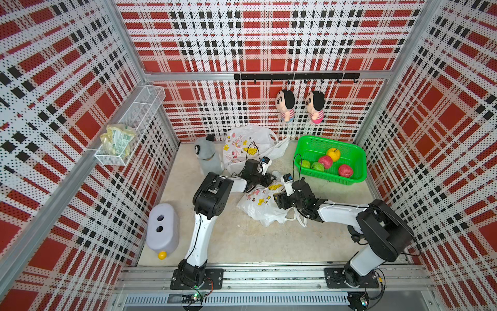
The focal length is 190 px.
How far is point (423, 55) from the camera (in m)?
0.774
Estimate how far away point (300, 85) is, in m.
0.983
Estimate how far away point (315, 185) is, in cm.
103.4
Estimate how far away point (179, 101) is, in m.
1.045
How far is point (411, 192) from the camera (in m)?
0.833
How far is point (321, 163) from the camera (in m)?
1.055
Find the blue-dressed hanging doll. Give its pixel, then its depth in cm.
(285, 100), 92.5 cm
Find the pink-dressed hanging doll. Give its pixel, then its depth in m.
(315, 101), 0.940 m
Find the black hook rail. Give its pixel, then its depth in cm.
(338, 77), 89.5 cm
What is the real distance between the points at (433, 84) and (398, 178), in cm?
42.4
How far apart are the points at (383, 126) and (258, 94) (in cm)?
69.0
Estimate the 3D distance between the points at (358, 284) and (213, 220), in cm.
57.2
